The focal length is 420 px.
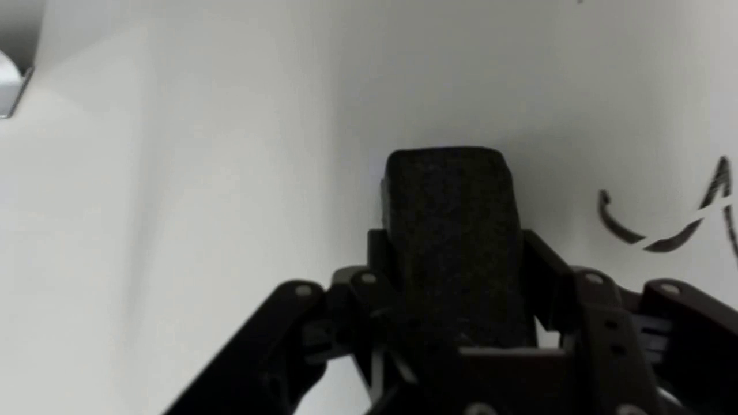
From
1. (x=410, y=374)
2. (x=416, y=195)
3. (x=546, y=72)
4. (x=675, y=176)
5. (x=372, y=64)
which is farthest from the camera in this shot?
(x=372, y=64)

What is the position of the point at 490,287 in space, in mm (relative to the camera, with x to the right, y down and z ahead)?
(39, 26, 139)

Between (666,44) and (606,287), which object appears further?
(666,44)

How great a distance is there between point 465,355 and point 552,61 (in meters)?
0.169

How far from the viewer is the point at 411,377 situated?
0.081 metres

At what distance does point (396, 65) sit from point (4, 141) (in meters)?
0.243

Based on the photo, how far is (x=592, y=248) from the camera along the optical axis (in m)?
0.180

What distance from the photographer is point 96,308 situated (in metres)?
0.230

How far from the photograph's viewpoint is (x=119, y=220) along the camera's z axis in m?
0.237

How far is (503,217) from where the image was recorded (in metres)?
0.150

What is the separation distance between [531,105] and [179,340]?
0.213m

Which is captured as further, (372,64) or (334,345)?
(372,64)

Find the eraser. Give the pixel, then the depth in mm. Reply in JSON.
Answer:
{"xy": [450, 190], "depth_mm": 154}

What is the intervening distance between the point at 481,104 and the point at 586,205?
6.9cm

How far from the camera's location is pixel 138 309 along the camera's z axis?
0.226 metres

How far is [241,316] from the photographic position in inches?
8.49

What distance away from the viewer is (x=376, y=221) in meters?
0.212

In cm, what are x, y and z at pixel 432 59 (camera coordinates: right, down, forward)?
(3.1, -7.9, 22.2)
